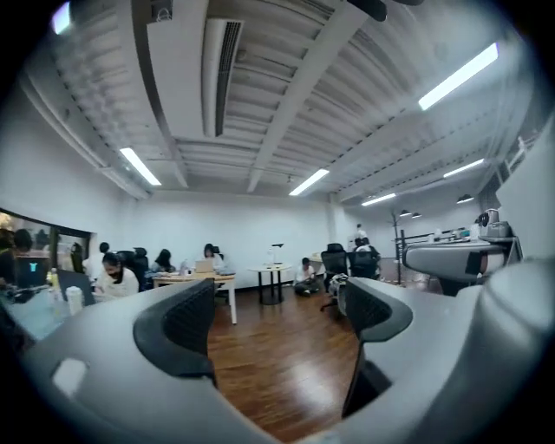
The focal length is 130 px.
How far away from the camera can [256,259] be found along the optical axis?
3.29 meters

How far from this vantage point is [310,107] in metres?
1.43

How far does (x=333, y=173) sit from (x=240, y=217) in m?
2.52

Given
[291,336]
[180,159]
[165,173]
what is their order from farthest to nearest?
[165,173], [180,159], [291,336]

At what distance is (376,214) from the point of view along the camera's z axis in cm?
574.3

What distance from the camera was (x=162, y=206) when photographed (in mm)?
2516

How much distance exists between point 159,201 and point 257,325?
132.76 inches

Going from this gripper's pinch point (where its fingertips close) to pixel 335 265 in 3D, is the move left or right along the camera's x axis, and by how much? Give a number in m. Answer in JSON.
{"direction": "right", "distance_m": 0.960}

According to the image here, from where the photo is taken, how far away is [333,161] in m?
2.73

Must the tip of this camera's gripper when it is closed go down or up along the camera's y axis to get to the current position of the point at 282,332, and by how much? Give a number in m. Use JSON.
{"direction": "down", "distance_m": 1.418}

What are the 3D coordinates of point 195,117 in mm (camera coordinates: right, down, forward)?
(-905, -1093, 1056)

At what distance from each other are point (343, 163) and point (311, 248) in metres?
2.68

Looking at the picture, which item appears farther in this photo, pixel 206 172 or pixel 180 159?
pixel 206 172

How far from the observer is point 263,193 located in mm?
3668

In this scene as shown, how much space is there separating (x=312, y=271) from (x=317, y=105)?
315.9 cm

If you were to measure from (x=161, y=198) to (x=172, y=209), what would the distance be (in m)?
0.41

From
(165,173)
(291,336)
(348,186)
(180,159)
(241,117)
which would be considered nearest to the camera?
(291,336)

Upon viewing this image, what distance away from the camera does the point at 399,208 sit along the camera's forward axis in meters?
4.56

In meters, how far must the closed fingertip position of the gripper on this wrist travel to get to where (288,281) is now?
3.84

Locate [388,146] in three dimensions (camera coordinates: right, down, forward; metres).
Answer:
(2.269, -1.510, 2.040)

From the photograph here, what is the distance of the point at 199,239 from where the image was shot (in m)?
2.79

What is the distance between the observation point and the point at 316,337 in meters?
1.21

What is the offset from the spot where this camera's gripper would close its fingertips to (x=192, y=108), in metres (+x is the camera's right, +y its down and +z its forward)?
(-0.888, -1.161, 0.826)

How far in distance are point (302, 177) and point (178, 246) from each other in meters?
3.52

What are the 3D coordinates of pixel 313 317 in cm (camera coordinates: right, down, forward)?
(51.3, 150.6, 167.4)

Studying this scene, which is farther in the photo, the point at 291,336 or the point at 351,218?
the point at 351,218

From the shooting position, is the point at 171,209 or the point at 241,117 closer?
the point at 241,117
